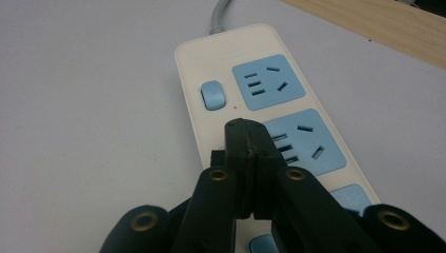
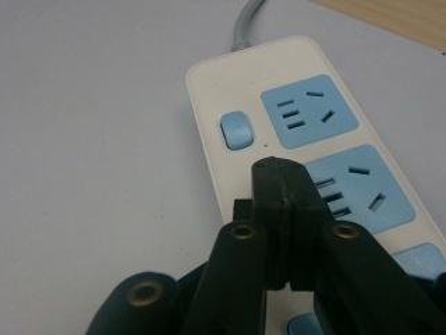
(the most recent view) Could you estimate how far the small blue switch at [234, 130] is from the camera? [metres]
Close to 0.128 m.
